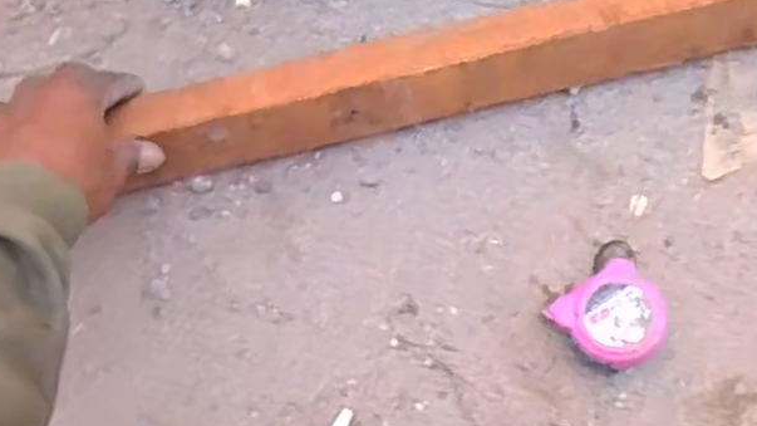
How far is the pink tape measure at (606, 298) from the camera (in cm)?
59.0
